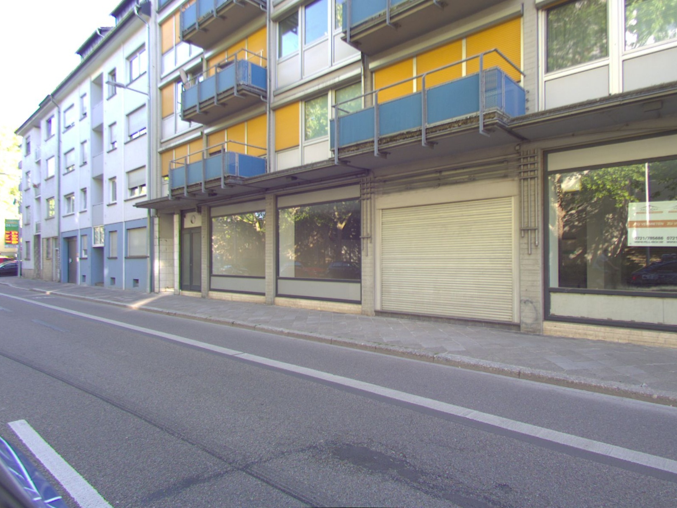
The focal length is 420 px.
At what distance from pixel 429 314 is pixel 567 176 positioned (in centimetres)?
390

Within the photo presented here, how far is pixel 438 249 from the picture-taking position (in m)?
9.25

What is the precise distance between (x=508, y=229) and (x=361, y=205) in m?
5.08

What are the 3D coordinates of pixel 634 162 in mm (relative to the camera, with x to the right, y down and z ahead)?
(4823, -1451, 6703)

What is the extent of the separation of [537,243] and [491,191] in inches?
54.9

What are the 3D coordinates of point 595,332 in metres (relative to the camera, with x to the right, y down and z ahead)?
(4.42, 1.31, 7.09)

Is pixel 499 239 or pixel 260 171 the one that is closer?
pixel 499 239

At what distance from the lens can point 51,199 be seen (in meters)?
31.4

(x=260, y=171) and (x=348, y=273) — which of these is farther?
(x=348, y=273)

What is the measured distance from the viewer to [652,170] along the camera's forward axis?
739cm

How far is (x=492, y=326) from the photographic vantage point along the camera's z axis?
8329 mm

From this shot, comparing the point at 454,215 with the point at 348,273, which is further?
the point at 348,273

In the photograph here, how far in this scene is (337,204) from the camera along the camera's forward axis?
476 inches

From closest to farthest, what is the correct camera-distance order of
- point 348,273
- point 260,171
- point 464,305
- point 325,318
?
point 464,305 → point 325,318 → point 260,171 → point 348,273

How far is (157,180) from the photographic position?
18.9m

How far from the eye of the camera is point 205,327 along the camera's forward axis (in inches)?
412

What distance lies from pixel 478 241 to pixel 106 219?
70.1 feet

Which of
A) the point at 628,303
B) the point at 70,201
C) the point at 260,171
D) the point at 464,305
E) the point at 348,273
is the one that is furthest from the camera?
the point at 70,201

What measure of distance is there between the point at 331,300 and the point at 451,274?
370 cm

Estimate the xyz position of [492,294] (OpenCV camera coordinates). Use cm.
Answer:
(310, 78, 840)

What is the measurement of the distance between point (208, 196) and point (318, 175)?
15.5 ft

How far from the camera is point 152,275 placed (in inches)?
752

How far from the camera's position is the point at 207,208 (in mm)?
16009
